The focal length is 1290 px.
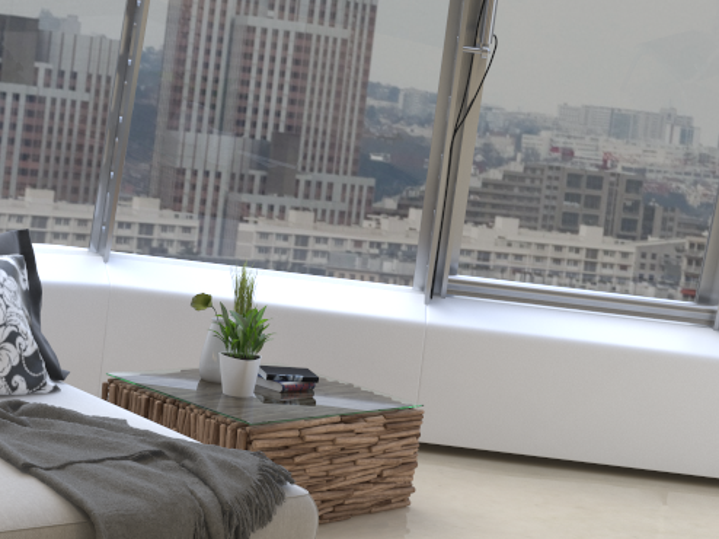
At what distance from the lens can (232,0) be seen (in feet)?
20.5

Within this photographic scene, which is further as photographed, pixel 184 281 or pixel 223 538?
pixel 184 281

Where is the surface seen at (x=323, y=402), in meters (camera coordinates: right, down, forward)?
(-0.14, 0.52, 5.12)

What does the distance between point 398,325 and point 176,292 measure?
108cm

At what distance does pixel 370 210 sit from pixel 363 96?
0.60 meters

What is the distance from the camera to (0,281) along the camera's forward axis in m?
4.53

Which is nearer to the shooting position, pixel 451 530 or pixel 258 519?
pixel 258 519

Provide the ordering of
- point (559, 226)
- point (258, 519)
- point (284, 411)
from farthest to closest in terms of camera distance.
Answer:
point (559, 226) → point (284, 411) → point (258, 519)

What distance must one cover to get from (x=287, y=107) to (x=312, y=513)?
9.91 ft

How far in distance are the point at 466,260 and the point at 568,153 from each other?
763mm

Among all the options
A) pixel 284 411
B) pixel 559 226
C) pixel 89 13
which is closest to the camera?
pixel 284 411

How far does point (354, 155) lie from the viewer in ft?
21.4

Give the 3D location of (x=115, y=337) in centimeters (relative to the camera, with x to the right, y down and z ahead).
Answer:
(-118, 33, 628)

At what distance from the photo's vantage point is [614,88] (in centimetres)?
632

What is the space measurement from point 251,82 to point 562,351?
79.6 inches

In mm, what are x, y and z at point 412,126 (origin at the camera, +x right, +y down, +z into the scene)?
(266, -719, 6439)

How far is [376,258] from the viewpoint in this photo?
22.0 ft

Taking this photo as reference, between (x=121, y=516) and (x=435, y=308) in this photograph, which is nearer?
(x=121, y=516)

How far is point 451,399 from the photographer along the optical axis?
6.29m

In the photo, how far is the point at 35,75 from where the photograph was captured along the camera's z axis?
6.20m

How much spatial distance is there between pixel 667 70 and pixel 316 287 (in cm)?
203

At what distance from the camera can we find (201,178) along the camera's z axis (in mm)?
6598

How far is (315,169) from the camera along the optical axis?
21.5 ft
